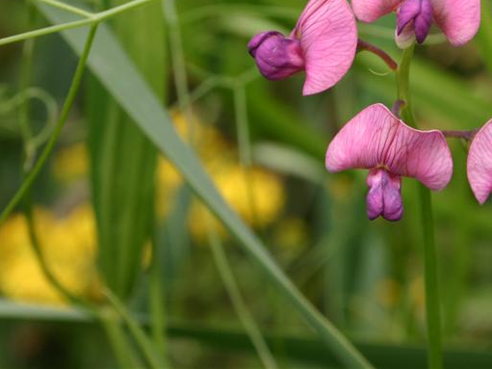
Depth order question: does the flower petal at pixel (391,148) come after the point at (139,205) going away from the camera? no
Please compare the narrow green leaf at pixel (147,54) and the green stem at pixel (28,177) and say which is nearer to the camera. the green stem
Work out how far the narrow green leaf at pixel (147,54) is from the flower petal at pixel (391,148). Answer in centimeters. 9.3 centimetres
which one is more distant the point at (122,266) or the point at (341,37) the point at (122,266)
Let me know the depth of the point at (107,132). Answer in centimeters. 28.8 centimetres
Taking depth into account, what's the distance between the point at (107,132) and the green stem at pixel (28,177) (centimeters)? 5.2 centimetres
